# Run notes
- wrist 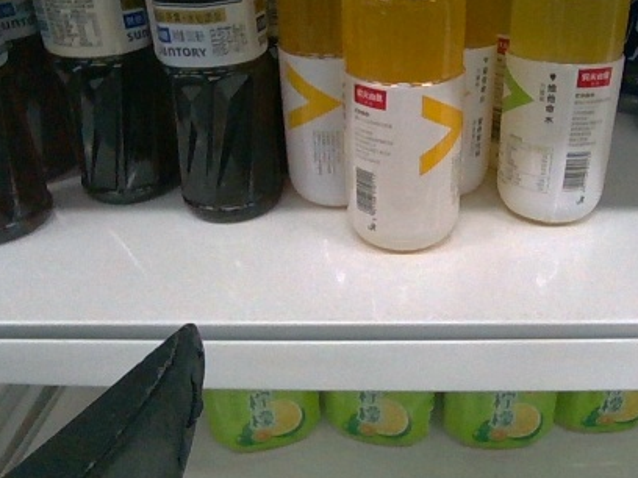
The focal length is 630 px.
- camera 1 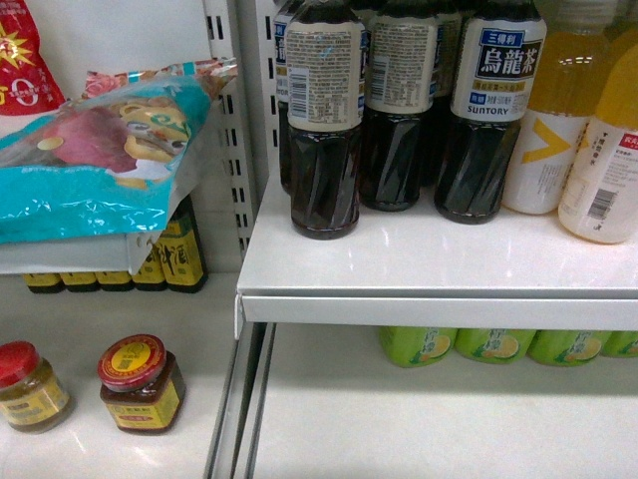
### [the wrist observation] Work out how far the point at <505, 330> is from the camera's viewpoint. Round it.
~31 cm

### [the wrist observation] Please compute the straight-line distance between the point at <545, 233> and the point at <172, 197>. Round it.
~24 cm

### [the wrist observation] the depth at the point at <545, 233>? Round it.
~36 cm

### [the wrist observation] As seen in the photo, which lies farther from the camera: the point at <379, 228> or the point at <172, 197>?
the point at <172, 197>

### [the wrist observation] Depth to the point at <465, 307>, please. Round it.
~32 cm

